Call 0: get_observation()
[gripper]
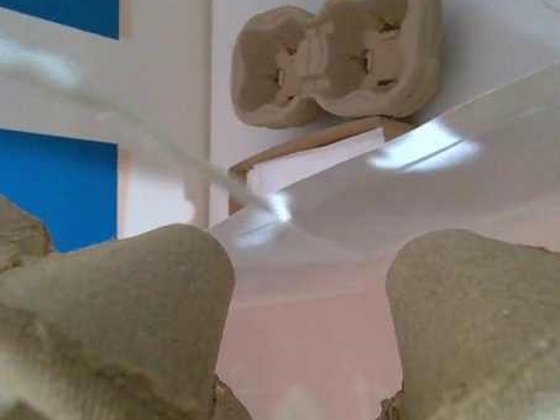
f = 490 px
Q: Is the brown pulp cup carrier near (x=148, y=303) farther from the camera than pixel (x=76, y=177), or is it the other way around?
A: Pixel (x=76, y=177)
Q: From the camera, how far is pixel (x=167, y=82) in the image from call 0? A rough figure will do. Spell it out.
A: Sixty-five centimetres
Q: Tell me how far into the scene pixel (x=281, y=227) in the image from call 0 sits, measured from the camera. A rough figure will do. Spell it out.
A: Forty-four centimetres
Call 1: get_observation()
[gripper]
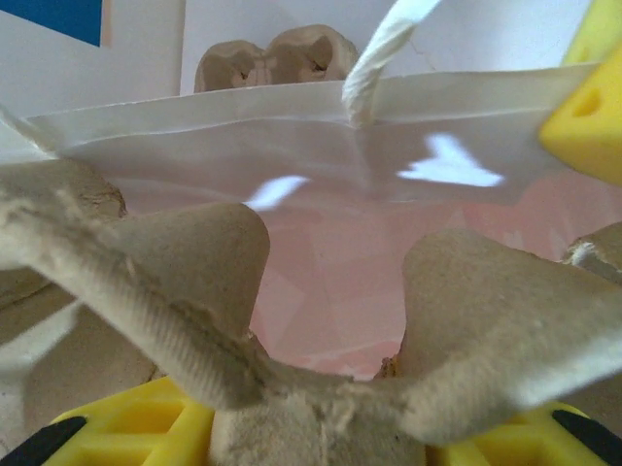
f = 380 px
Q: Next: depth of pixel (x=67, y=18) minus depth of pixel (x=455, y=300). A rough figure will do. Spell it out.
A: Forty-four centimetres
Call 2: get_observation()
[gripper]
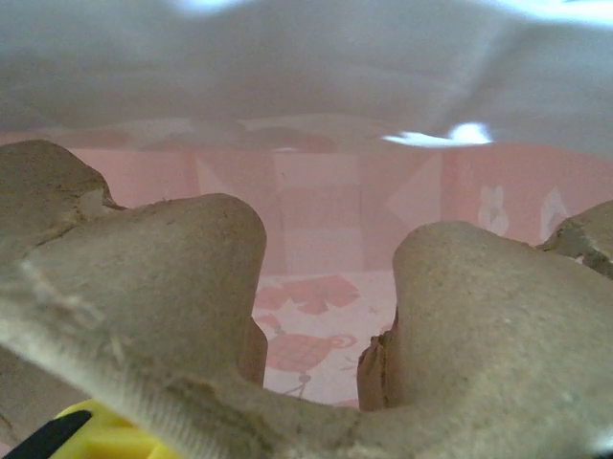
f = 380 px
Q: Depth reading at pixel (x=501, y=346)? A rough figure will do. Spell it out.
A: Five centimetres
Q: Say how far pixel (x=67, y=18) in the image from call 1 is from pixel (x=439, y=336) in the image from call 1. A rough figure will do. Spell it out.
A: Sixty-four centimetres
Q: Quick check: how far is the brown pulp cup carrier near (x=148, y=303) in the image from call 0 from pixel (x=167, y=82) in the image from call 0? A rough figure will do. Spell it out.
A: Sixty-two centimetres
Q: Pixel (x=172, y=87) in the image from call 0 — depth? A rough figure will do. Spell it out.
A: Sixty-five centimetres
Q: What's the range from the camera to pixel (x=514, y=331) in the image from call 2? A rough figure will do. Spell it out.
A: Five centimetres
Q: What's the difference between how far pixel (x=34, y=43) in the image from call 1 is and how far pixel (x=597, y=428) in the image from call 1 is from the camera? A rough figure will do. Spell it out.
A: Forty-two centimetres
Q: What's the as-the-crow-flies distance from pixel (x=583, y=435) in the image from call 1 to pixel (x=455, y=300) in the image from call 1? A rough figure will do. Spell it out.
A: Three centimetres
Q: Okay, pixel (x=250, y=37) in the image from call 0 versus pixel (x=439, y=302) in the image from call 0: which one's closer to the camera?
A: Pixel (x=439, y=302) in the image from call 0
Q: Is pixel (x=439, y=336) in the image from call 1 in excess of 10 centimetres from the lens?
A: No
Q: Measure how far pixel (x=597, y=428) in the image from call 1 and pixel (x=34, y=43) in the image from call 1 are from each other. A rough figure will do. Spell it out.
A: Sixty-four centimetres
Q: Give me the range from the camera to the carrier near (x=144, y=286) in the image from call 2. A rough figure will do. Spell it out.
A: Six centimetres
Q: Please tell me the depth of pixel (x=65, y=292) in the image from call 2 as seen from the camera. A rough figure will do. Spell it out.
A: Five centimetres
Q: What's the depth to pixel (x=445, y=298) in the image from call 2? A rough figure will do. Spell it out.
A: Six centimetres
